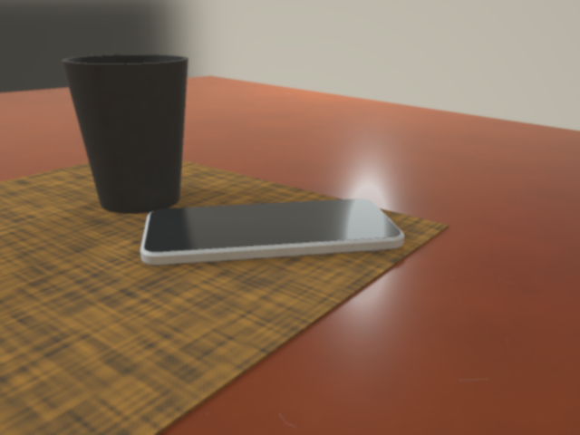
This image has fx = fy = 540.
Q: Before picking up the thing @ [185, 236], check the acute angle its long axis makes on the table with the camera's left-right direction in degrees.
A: 10
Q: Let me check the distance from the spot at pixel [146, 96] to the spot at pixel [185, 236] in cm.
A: 10
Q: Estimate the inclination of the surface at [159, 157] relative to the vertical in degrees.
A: 7
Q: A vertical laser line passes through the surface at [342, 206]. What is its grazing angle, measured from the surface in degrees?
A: 90
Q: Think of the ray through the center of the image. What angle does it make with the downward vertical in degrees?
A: 69
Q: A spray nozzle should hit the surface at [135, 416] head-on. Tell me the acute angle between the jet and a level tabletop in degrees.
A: 90
